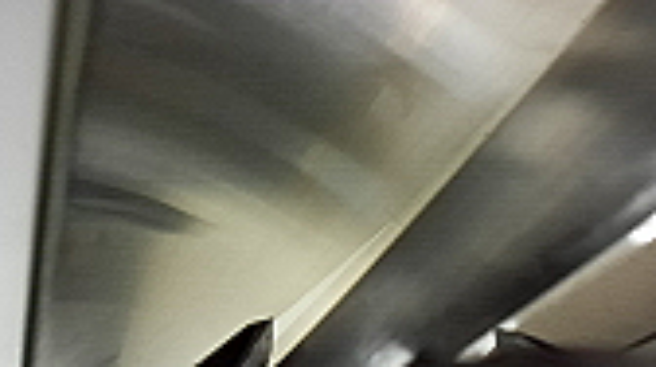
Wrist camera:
What's the camera depth reading for the point at (x=427, y=40)? Report lengths in meters.

0.191 m.

Where along the depth axis is the point at (x=423, y=17), counting from the camera? Report lengths in meters.

0.177 m.

the depth at the point at (x=115, y=115)? Report lengths in meters.

0.149 m.

I need to know if the point at (x=443, y=99) is closer than 0.4 m to the camera. Write 1 for yes and 0 for no.

1

